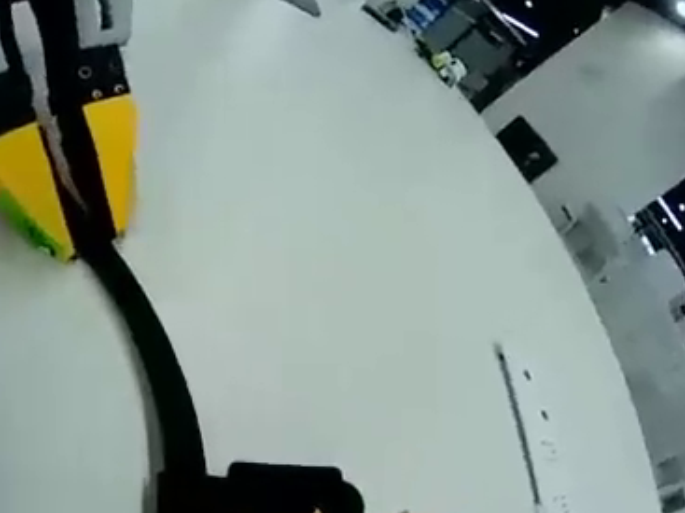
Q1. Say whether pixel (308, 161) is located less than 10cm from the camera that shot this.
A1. no

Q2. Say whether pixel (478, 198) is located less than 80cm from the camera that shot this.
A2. yes

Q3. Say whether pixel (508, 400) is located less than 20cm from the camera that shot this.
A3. no

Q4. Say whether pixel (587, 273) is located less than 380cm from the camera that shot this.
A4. yes

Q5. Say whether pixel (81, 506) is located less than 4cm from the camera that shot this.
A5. no

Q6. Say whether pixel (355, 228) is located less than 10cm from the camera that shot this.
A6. no

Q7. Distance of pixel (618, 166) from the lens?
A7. 232cm

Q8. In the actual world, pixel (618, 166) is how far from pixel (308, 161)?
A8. 297cm

